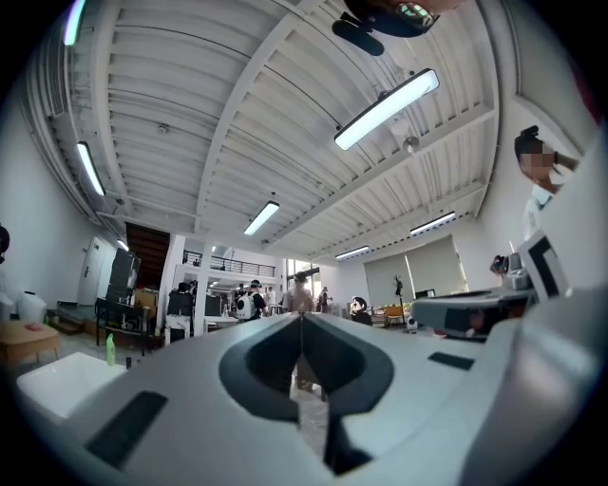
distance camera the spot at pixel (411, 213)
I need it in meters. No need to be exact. 2.88
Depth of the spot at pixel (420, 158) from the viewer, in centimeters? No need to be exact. 161
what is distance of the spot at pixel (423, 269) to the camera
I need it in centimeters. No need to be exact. 391
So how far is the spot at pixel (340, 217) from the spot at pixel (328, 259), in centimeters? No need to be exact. 296
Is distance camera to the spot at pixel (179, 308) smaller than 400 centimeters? Yes.
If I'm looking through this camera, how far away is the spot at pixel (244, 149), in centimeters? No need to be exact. 153
